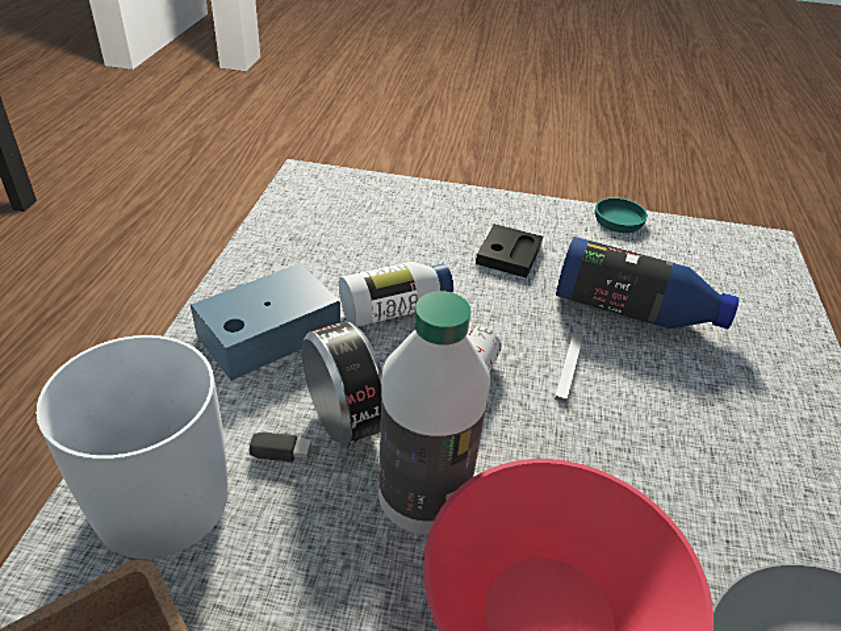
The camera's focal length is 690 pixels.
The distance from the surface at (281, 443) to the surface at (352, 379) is 8.0 cm.
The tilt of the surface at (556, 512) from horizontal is 52°.
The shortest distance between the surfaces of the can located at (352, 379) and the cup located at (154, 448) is 7.3 cm.
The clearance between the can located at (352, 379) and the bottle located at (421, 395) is 1.0 cm.
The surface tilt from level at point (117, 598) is 90°.
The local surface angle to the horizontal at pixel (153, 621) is 1°.
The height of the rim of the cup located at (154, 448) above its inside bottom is 10.5 cm.
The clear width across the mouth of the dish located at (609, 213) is 5.3 cm.
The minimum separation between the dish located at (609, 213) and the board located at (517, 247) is 8.2 cm.
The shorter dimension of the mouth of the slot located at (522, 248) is 1.7 cm.
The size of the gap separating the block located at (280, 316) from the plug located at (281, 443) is 6.7 cm.
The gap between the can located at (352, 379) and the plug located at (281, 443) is 1.5 cm.
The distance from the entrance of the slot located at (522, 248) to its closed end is 0.4 cm.
